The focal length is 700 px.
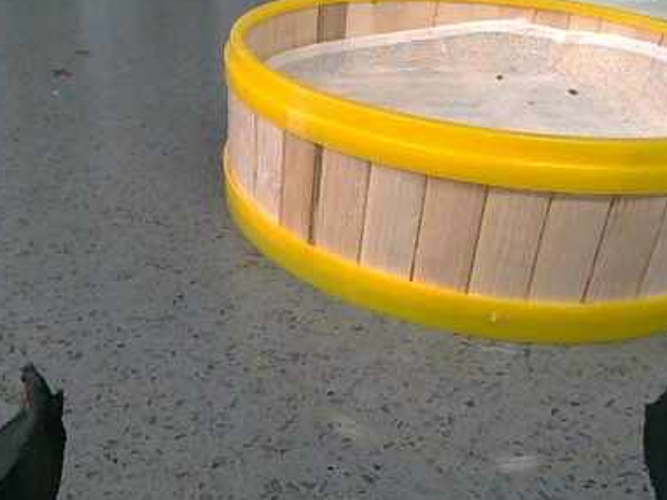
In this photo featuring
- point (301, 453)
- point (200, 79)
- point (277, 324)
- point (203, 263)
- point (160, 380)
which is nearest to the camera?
point (301, 453)

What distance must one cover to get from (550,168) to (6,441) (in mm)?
161

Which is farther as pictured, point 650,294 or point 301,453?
point 650,294

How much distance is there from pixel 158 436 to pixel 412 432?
0.223ft

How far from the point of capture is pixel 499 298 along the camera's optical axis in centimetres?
22.1

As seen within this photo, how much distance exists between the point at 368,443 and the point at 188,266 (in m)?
0.10

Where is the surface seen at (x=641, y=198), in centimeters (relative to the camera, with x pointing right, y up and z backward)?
(8.8, 1.5, -20.7)

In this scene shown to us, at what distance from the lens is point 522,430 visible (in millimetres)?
193

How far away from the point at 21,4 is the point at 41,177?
399 millimetres

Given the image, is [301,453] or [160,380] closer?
[301,453]

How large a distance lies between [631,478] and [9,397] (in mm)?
167

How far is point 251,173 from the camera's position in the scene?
25.6 cm

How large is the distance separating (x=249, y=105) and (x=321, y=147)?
0.04 m

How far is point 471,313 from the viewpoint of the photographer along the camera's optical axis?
22.4cm

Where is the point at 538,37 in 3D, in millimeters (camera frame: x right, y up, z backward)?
(109, 113, -385)

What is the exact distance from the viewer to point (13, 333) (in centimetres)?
21.2

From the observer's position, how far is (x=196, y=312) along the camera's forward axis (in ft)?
0.76

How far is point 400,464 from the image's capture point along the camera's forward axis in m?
0.18

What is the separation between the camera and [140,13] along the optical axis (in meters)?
0.62

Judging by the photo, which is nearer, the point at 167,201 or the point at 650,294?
the point at 650,294

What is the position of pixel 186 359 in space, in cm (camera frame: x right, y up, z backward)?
(-4.5, -3.3, -20.8)

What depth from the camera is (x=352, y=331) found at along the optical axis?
0.746 feet

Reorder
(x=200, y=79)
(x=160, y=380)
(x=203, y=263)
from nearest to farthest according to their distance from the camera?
1. (x=160, y=380)
2. (x=203, y=263)
3. (x=200, y=79)
